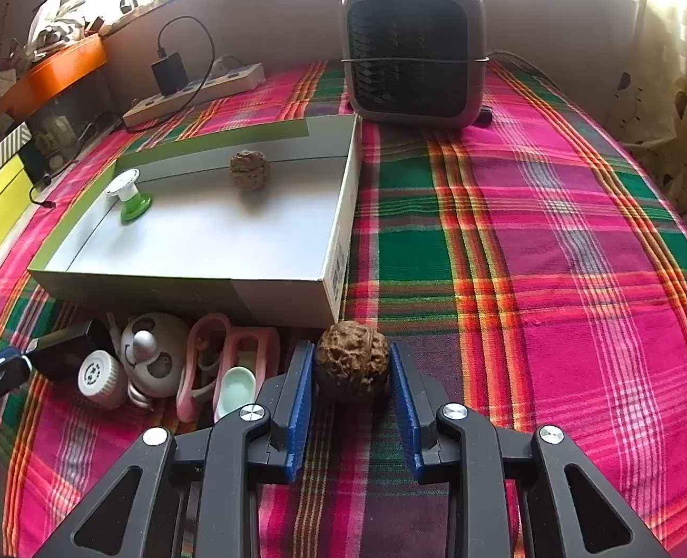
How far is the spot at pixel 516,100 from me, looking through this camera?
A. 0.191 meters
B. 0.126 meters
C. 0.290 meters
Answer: C
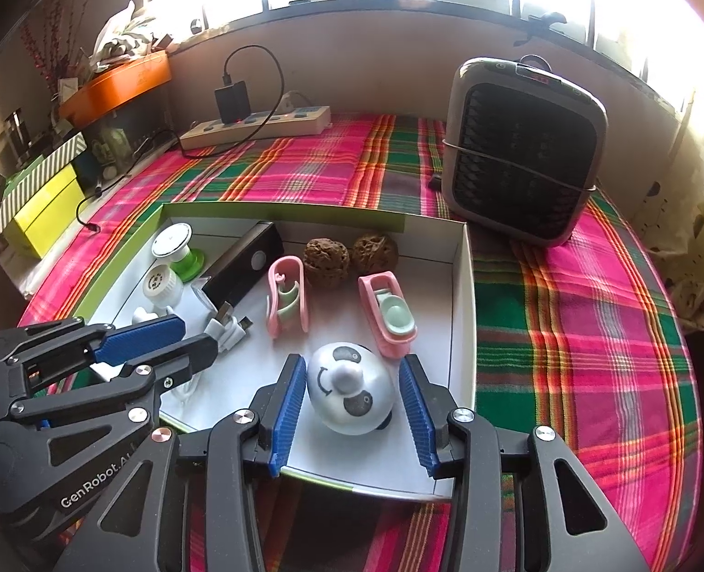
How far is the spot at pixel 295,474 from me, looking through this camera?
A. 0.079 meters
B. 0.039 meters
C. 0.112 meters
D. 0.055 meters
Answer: A
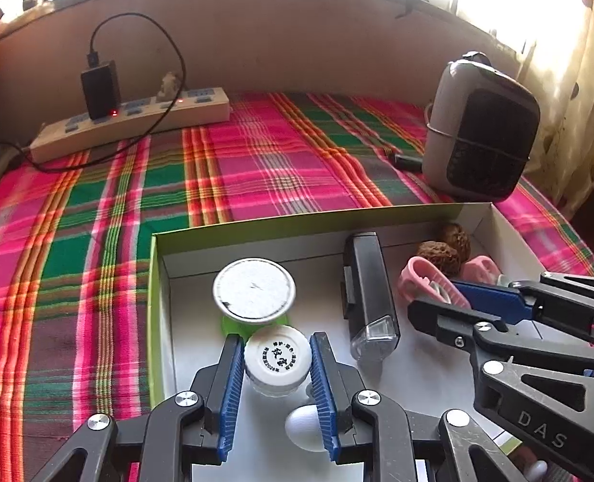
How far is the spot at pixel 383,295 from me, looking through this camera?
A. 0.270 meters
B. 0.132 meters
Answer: B
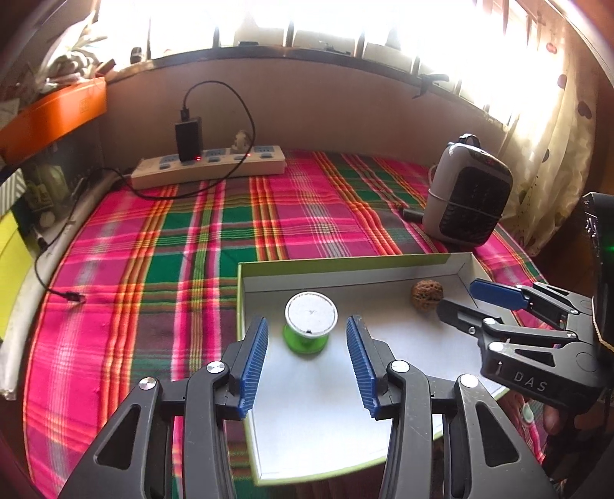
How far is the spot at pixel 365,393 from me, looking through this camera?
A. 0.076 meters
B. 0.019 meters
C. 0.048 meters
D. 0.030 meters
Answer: A
